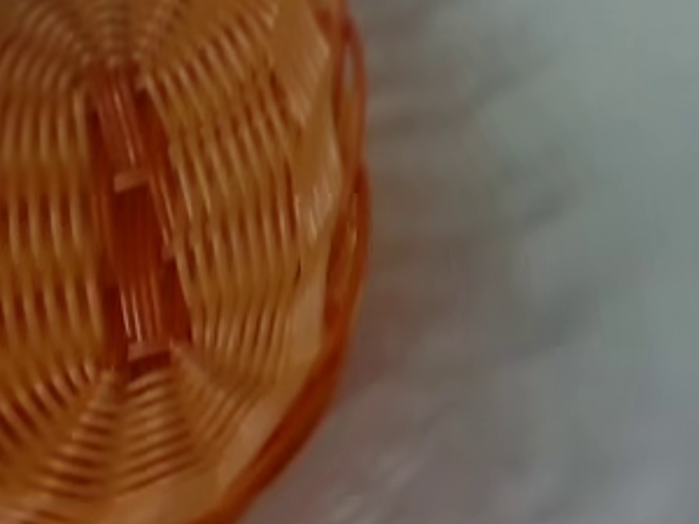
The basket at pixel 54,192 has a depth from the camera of 30.6 cm.
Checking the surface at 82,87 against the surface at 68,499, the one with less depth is the surface at 68,499.
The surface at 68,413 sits 27.8 cm from the camera.
